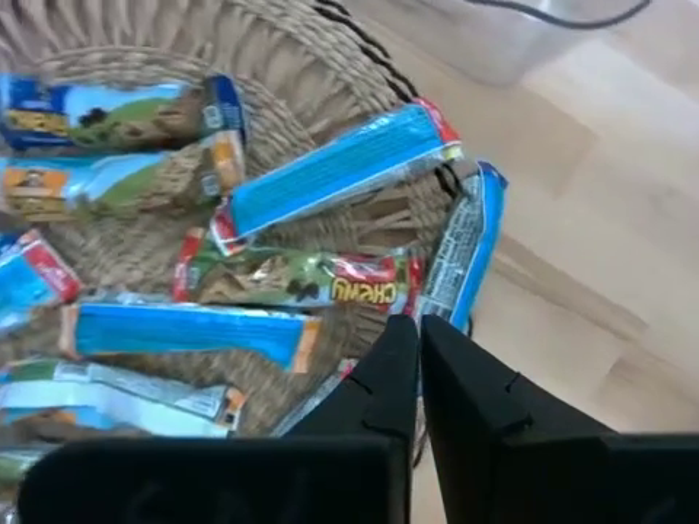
What's the depth to the surface at (446, 136) in centimetres? Return JSON. Answer: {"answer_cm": 24.1}
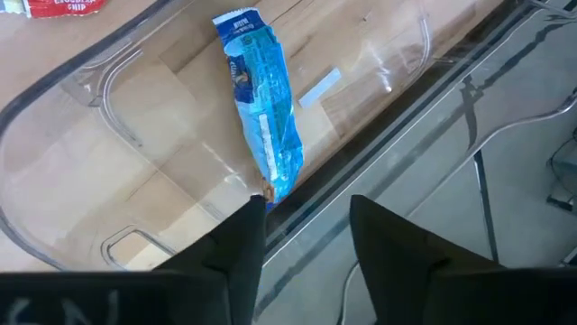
What's the depth to the surface at (188, 171) in centimetres? Return JSON. Answer: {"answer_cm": 19.2}
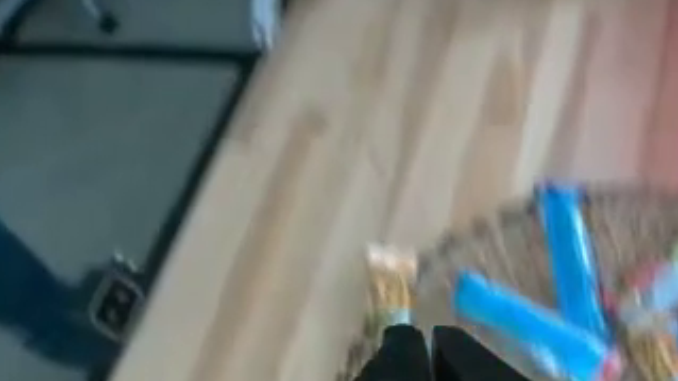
What's the depth to the surface at (147, 32) in centimetres? Return JSON. Answer: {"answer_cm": 222.4}
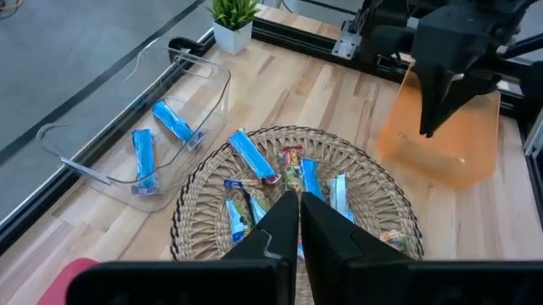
What's the depth to the surface at (224, 28) in centimetres? Return JSON. Answer: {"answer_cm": 60.8}
